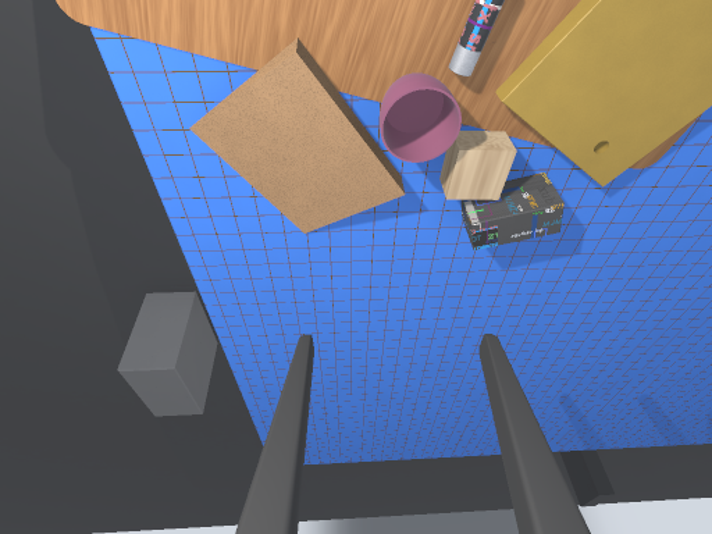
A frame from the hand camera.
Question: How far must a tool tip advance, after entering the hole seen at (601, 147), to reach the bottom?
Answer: about 0.6 cm

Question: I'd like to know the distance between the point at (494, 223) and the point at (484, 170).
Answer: about 4.0 cm

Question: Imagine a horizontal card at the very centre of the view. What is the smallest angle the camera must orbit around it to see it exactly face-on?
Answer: about 47 deg

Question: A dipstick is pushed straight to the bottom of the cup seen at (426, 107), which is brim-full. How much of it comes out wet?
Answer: about 2.8 cm

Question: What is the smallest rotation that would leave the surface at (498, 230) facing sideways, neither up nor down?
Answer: about 90 deg

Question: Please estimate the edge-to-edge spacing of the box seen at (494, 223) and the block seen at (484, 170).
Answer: about 0.5 cm

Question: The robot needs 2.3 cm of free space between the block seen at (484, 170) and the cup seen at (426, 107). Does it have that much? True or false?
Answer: false

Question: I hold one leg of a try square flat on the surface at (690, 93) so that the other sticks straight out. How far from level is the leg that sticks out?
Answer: about 90 deg

